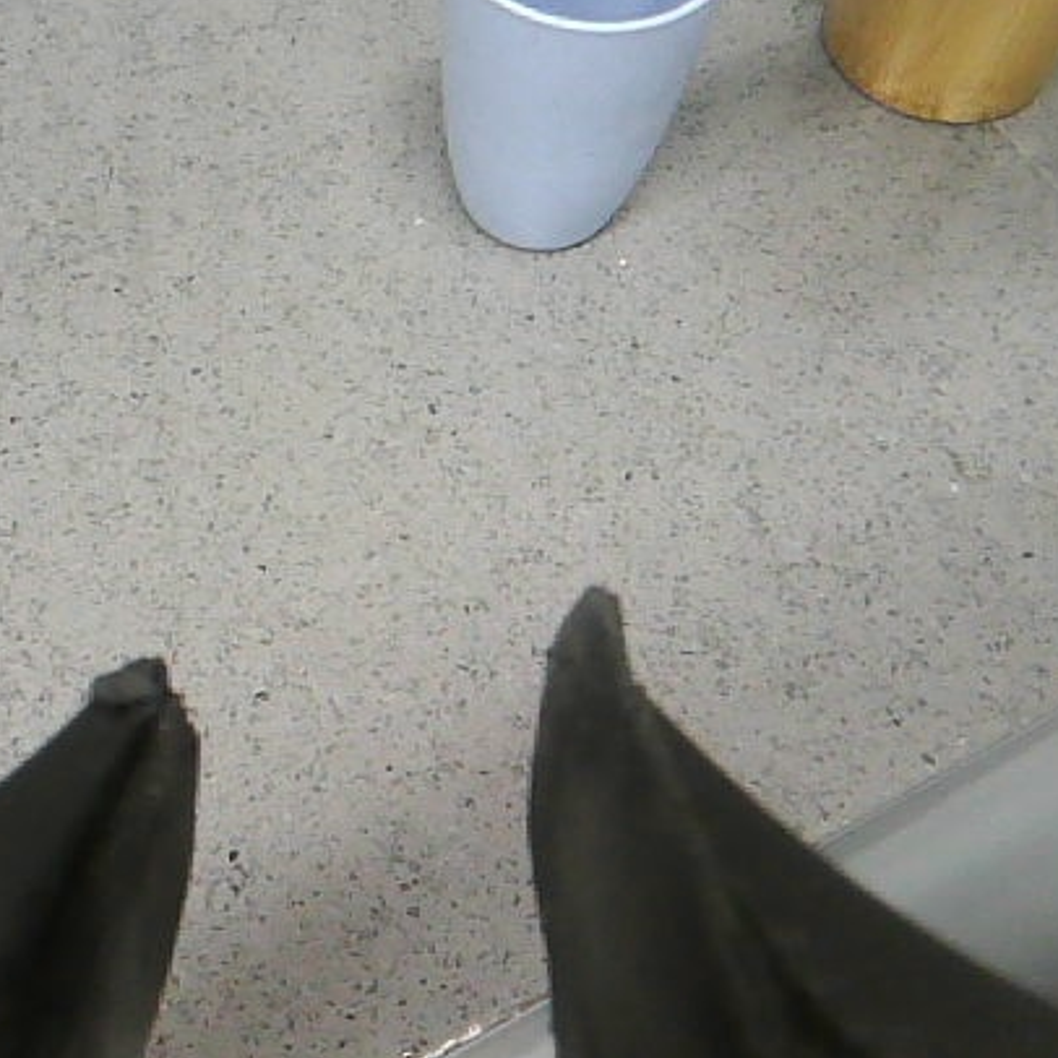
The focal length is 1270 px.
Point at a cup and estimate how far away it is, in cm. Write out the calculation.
Position in the image: (532, 105)
Edges: (444, 72), (686, 72)
Apparent size = 686 − 444 = 242 px
Real size ≈ 6.7 cm
Depth = focal length × real size / apparent size = 1270 × 6.7 / 242 = 35.2 cm
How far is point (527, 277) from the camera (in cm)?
41.4
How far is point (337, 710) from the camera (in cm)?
34.1
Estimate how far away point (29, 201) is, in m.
0.425
